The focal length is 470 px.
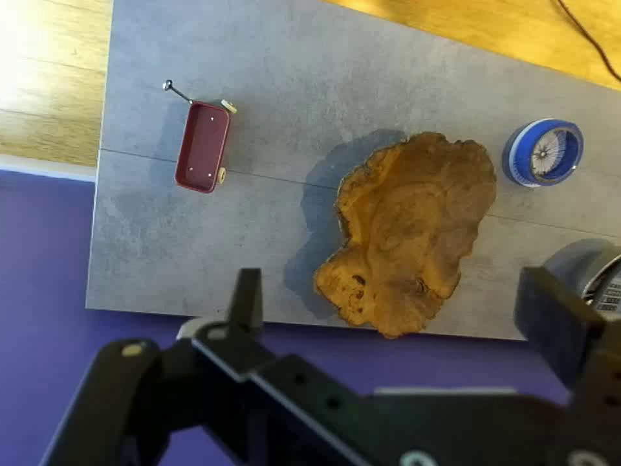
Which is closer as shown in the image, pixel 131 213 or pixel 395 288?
pixel 131 213

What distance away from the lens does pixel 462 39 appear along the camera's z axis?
1.445 metres

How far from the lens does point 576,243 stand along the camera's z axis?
2.675 feet

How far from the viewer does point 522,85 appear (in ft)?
2.203

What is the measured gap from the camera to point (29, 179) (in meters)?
1.034

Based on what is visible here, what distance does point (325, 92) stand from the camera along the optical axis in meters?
0.603

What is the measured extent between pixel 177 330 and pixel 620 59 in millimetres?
1679

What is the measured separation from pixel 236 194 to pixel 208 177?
2.45 inches

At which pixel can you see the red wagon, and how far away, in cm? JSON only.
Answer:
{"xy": [202, 148], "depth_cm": 56.4}

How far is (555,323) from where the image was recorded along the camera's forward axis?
0.137 metres

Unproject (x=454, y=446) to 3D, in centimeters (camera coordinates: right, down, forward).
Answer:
(2.5, 3.7, 8.4)

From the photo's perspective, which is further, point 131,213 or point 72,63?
point 72,63

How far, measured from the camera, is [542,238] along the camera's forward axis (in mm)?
794

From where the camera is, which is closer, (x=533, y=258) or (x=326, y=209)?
(x=326, y=209)

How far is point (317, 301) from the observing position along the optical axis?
0.725 metres

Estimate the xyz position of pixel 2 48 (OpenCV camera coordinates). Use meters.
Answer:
(-0.726, -0.434, 1.103)

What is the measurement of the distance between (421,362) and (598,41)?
4.485 feet

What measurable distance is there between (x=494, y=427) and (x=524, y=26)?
1664mm
